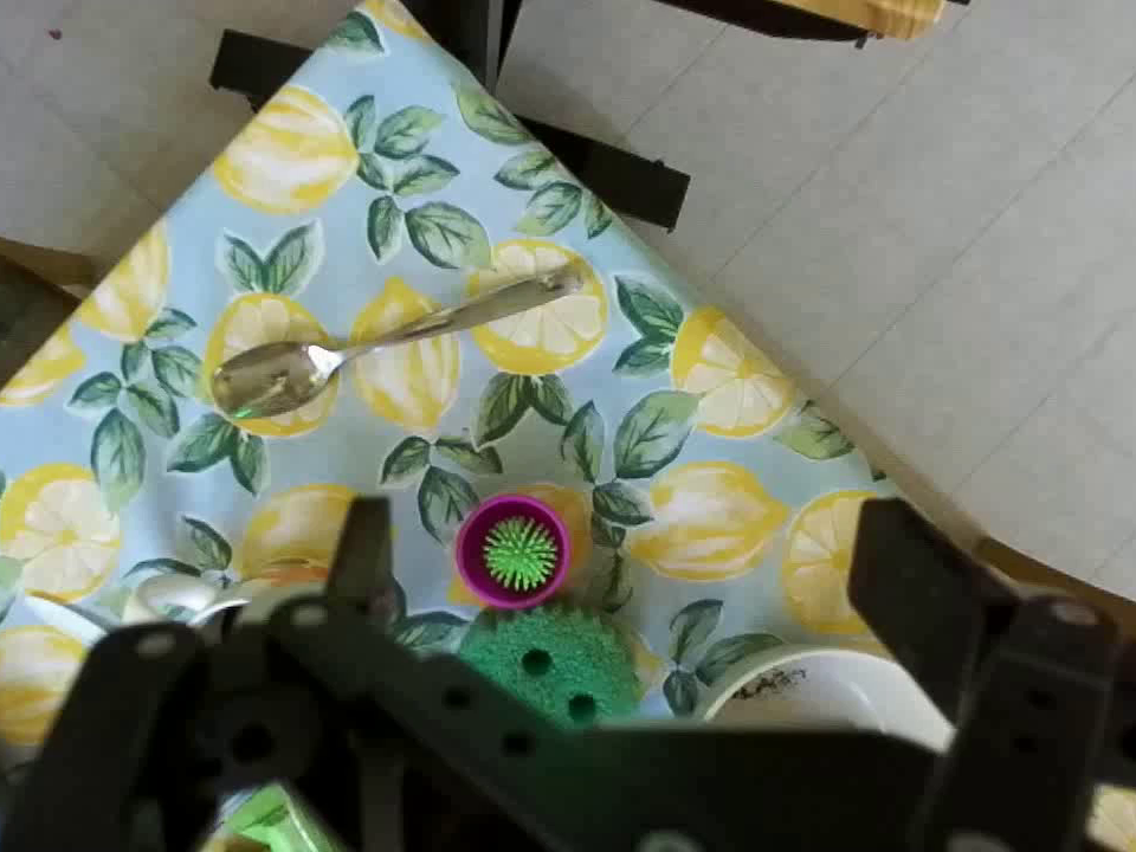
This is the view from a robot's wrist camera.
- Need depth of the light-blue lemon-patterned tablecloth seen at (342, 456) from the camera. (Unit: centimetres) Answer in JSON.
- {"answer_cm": 48.7}
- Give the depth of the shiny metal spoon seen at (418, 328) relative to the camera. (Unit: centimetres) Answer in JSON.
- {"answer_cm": 47.8}
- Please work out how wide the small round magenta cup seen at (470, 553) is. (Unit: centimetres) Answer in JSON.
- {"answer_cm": 6.0}
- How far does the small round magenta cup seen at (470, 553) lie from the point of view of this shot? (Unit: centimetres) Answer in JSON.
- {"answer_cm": 46.2}
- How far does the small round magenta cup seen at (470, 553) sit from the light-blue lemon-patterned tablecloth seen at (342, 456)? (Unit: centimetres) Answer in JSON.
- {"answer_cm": 9.2}
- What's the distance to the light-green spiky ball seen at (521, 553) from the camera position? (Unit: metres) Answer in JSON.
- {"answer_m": 0.460}
